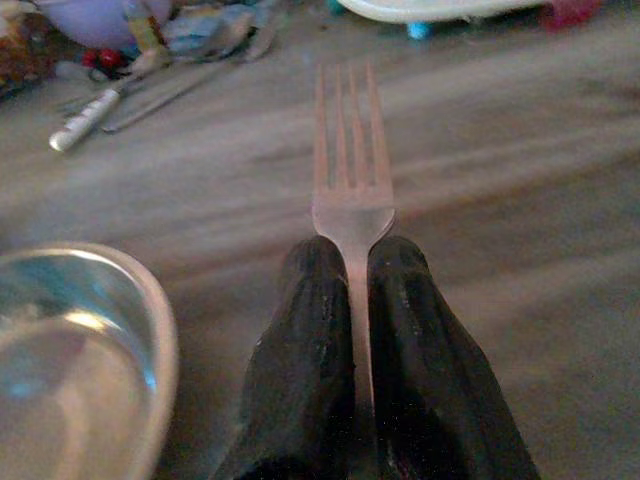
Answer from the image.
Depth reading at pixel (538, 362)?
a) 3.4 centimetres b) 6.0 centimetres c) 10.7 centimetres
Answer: c
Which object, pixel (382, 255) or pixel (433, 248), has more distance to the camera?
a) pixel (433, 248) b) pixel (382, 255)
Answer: a
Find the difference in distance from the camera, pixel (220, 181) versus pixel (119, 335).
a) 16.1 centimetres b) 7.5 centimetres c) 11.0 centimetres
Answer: b
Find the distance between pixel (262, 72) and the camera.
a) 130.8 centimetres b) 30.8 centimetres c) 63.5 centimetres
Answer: b
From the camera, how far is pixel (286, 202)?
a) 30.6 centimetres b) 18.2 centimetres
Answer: b
